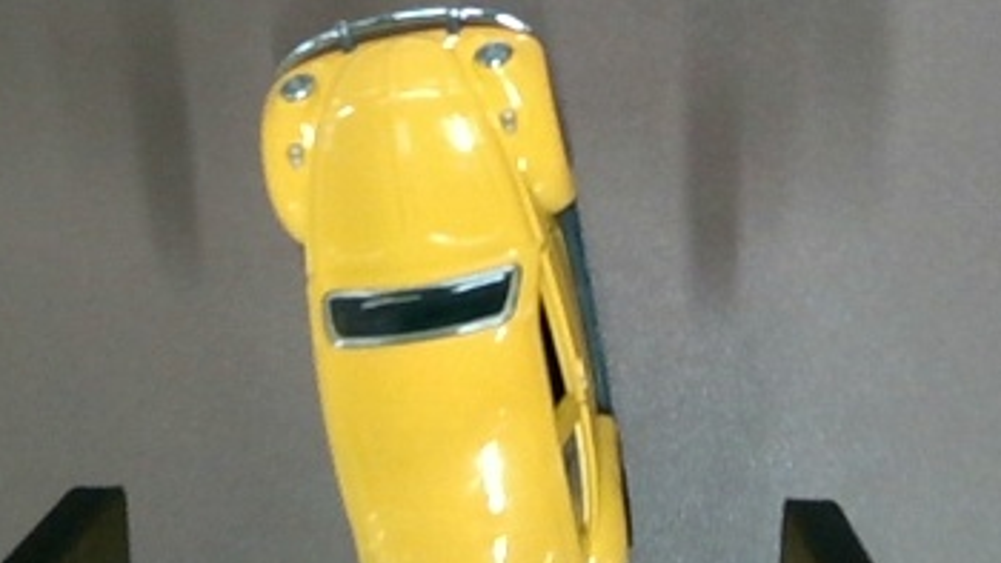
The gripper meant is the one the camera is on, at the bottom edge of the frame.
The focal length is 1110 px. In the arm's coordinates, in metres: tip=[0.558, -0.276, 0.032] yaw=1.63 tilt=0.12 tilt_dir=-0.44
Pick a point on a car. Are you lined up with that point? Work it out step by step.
Car: at (450, 341)
Where the gripper would land: (460, 542)
Offset right in the picture ≈ 0.000 m
Offset up in the picture ≈ 0.032 m
Picture right, in the arm's axes = (cos(yaw), sin(yaw)) = (cos(1.63), sin(1.63)) = (-0.059, 0.998)
Picture up, in the arm's axes = (-sin(yaw), cos(yaw)) = (-0.998, -0.059)
Move = offset right × picture right + offset up × picture up = 0.000 × (-0.059, 0.998) + 0.032 × (-0.998, -0.059) = (-0.032, -0.002) m
Goal = tip + move = (0.558, -0.276) + (-0.032, -0.002) = (0.526, -0.278) m
Length of the move = √((-0.032)² + (-0.002)²) = 0.032 m
Lined up (within 0.02 m)? 0.032 ≥ 0.02, so no
